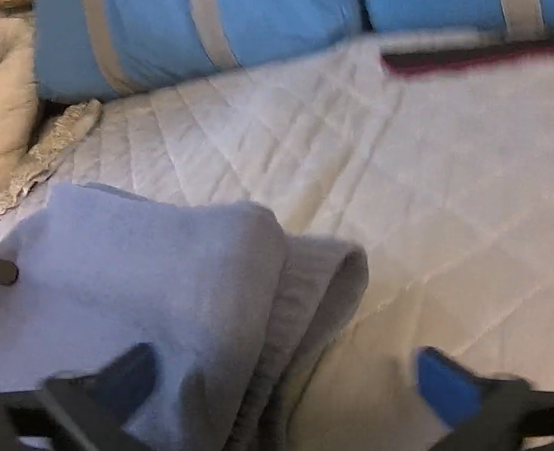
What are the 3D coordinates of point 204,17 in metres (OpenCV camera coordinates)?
(-0.105, -0.298, 0.580)

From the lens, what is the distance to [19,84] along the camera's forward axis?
660 mm

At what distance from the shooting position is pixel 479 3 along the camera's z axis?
1.320 feet

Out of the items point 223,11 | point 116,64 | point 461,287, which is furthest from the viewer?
point 116,64

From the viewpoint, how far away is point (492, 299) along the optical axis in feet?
0.677

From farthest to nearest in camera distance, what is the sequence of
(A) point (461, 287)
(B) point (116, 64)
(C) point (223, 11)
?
1. (B) point (116, 64)
2. (C) point (223, 11)
3. (A) point (461, 287)

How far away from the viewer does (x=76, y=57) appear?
0.690 m

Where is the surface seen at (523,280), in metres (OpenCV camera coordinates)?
(0.131, 0.028, 0.208)

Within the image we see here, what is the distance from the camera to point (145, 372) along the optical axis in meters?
0.123

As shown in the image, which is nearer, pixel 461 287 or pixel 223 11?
pixel 461 287

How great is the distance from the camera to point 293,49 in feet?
1.784

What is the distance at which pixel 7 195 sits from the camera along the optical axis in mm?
657

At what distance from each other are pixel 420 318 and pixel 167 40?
1.881 feet

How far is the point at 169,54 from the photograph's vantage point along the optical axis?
629 mm

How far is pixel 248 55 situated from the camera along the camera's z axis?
578 millimetres

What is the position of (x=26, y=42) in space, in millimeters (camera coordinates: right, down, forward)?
(-462, -340, 674)

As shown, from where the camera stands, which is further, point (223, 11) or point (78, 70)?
point (78, 70)

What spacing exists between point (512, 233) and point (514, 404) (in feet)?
0.623

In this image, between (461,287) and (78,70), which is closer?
(461,287)

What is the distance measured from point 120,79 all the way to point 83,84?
86 millimetres

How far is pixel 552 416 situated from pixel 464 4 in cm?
46.9

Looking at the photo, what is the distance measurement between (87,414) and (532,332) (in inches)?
7.52

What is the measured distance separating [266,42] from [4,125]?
47.1 centimetres
